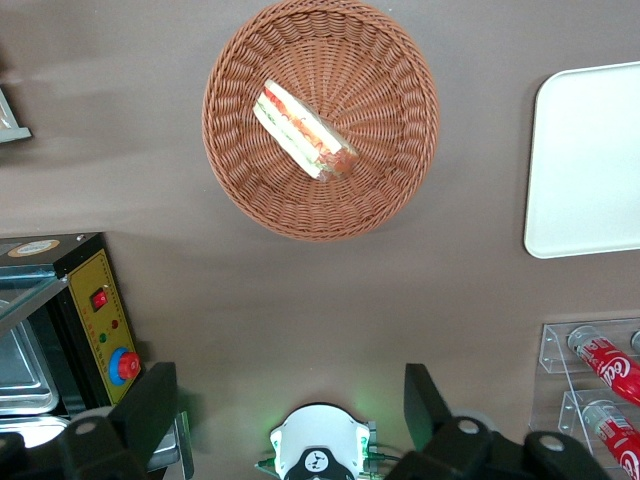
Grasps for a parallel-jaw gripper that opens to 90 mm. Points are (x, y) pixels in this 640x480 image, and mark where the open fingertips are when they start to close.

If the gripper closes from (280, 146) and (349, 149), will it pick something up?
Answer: No

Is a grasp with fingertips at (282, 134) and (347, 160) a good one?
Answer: No

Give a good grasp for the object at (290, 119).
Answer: [[289, 168], [324, 111]]

